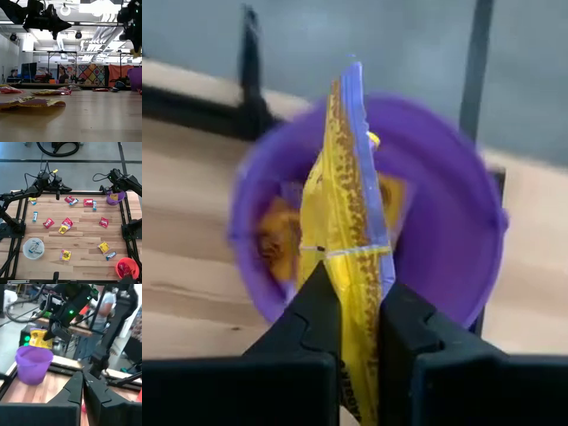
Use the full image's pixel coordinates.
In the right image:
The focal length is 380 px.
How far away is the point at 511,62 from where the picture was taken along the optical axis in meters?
1.466

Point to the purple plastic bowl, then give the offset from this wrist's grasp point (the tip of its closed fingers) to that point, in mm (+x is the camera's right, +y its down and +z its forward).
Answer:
[453,255], offset (61, 8, 138)

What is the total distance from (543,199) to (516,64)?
4.224 feet

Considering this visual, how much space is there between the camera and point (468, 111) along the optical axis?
1.387 metres

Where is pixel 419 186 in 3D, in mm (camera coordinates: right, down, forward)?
(44, -19, 274)

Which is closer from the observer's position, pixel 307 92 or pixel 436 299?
pixel 436 299

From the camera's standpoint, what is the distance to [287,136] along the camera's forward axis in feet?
0.641

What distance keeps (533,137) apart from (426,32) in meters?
0.546

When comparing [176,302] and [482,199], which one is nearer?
[482,199]

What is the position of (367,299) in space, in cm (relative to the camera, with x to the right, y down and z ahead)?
(0.2, 1.8, 8.2)

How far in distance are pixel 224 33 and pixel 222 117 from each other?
40.51 inches

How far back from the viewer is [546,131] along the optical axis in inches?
58.67

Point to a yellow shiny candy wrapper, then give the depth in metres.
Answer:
(347,213), 0.088 metres

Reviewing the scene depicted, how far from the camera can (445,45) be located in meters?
1.380

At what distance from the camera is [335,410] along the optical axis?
1.45 inches

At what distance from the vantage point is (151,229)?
27.2 centimetres

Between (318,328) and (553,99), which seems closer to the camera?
(318,328)

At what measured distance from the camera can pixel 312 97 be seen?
3.976ft

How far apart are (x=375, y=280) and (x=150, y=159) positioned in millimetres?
255
